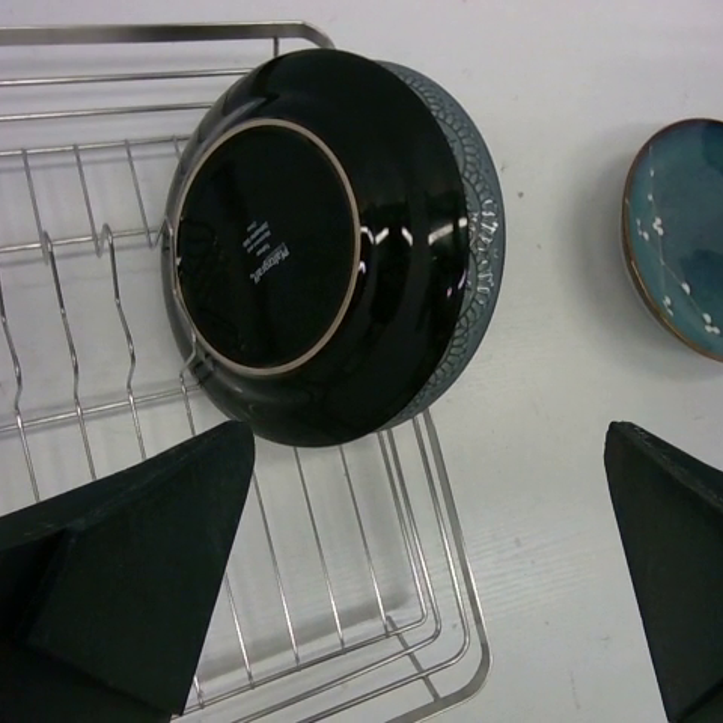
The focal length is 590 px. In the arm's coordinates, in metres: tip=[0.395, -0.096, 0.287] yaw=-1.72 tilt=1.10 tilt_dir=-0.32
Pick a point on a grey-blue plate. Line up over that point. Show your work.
Grey-blue plate: at (479, 226)
Spot straight below the gripper: (315, 463)
Error right in the picture ≈ 0.053 m
Error up in the picture ≈ 0.104 m
Picture right, in the arm's axes = (cos(yaw), sin(yaw)) = (cos(-1.72), sin(-1.72)) = (-0.149, -0.989)
Picture up, in the arm's axes = (-sin(yaw), cos(yaw)) = (0.989, -0.149)
Move = error right * picture right + error up * picture up = 0.053 * (-0.149, -0.989) + 0.104 * (0.989, -0.149) = (0.095, -0.068) m
Goal = tip + move = (0.395, -0.096) + (0.095, -0.068) = (0.490, -0.164) m
Length of the move = sqrt(0.095^2 + (-0.068)^2) = 0.117 m
Lined up already (within 0.02 m)? 0.117 >= 0.02, so no
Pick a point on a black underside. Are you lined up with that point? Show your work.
Black underside: at (312, 249)
Spot straight below the gripper: (315, 463)
Error right in the picture ≈ -0.020 m
Error up in the picture ≈ 0.098 m
Picture right, in the arm's axes = (cos(yaw), sin(yaw)) = (cos(-1.72), sin(-1.72)) = (-0.149, -0.989)
Picture up, in the arm's axes = (-sin(yaw), cos(yaw)) = (0.989, -0.149)
Move = error right * picture right + error up * picture up = -0.020 * (-0.149, -0.989) + 0.098 * (0.989, -0.149) = (0.100, 0.005) m
Goal = tip + move = (0.395, -0.096) + (0.100, 0.005) = (0.495, -0.091) m
Length of the move = sqrt(0.100^2 + 0.005^2) = 0.100 m
Lined up (within 0.02 m)? 0.100 >= 0.02, so no
